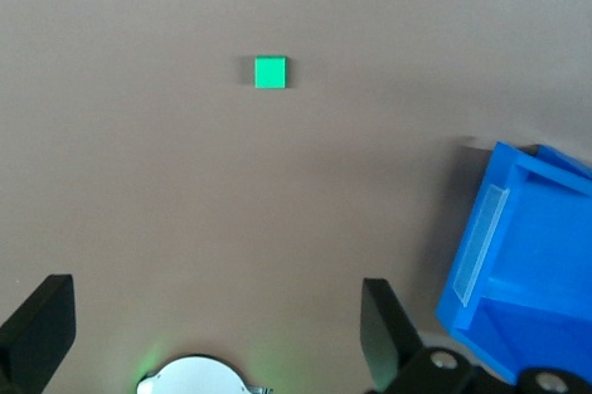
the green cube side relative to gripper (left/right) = right
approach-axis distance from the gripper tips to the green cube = 42 centimetres
